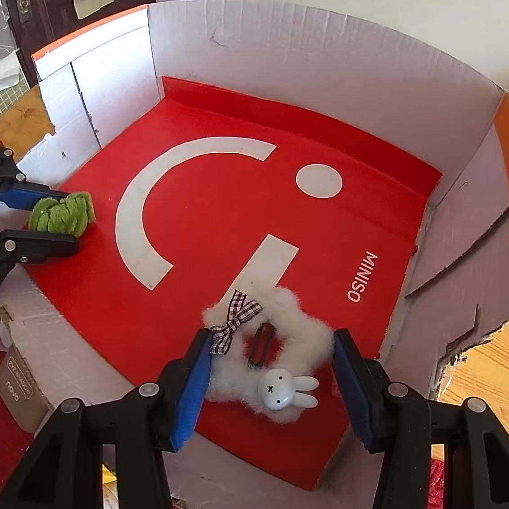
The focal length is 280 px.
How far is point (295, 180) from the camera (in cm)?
19.1
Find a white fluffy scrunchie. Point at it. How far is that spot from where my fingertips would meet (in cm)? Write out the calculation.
Where the fingertips would meet: at (272, 342), depth ~ 12.9 cm
White fluffy scrunchie: at (226, 387), depth ~ 11.8 cm
Ahead = object depth - fingertip depth = 11.8 - 12.9 = -1.1 cm
Right of the fingertips ~ -2.1 cm
Down from the fingertips ~ 1.9 cm
Straight-line distance = sqrt(ahead**2 + right**2 + down**2) = sqrt((-1.1)**2 + (-2.1)**2 + 1.9**2) = 3.0 cm
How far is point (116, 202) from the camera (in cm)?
17.7
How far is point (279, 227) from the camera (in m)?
0.172
